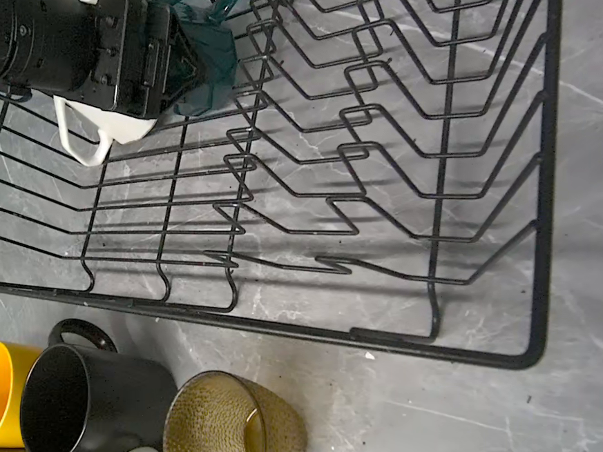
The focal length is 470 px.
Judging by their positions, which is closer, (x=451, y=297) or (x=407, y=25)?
(x=451, y=297)

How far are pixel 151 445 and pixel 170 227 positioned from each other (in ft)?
0.599

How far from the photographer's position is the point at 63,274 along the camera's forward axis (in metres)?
0.478

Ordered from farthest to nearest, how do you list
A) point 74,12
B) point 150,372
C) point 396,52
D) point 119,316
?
point 119,316, point 396,52, point 150,372, point 74,12

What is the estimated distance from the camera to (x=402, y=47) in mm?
383

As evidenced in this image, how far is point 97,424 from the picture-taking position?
0.928ft

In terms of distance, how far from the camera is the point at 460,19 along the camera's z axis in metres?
0.369

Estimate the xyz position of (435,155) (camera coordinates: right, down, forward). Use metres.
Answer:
(0.084, -0.042, 0.339)

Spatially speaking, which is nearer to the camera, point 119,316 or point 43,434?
point 43,434

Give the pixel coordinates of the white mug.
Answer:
[110, 127]

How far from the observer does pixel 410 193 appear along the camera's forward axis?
0.341 meters

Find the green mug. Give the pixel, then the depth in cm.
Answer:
(214,47), 36.0 cm

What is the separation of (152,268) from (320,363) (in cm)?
18.6

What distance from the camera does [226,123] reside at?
43.4 centimetres

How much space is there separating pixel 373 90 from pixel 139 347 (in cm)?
28.0

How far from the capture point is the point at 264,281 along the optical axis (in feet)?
1.202

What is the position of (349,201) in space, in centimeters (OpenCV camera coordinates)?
(3.2, -1.5, 35.7)

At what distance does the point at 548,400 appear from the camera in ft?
0.895

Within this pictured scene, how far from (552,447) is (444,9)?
0.909 feet
